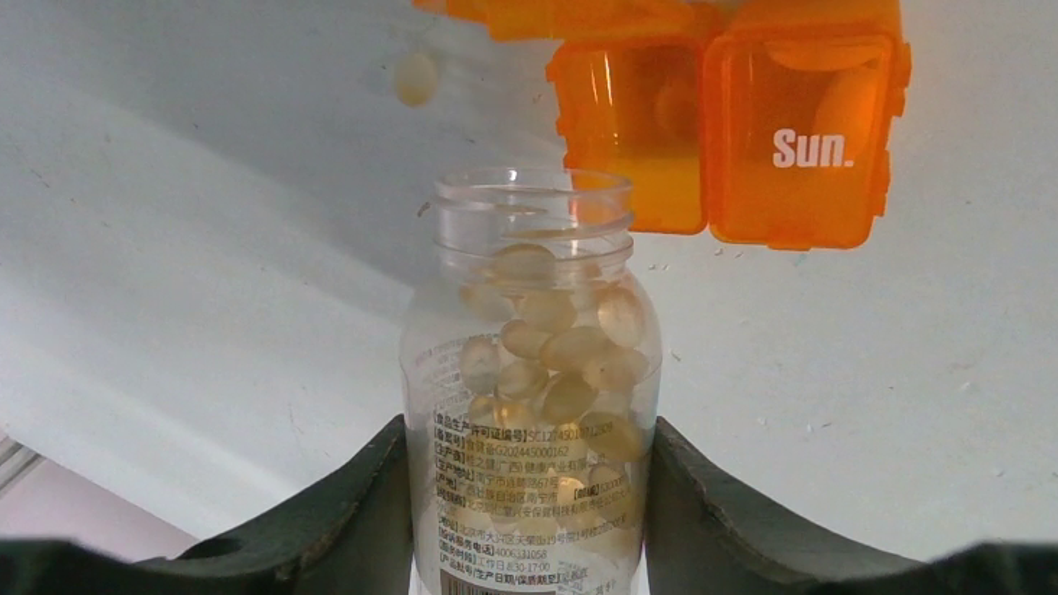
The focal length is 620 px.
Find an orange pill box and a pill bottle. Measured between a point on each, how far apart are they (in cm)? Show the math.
Orange pill box: at (731, 104), depth ≈ 10.4 cm
Pill bottle: at (530, 340), depth ≈ 10.3 cm
Offset in the image plane ≈ 5.2 cm
Depth offset = 10.4 - 10.3 = 0.1 cm
Distance = √(offset in the image plane² + depth offset²) = √(5.2² + 0.1²) = 5.2 cm
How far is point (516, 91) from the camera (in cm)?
14.2
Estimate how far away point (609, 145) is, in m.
0.120
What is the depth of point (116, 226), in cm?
25.5
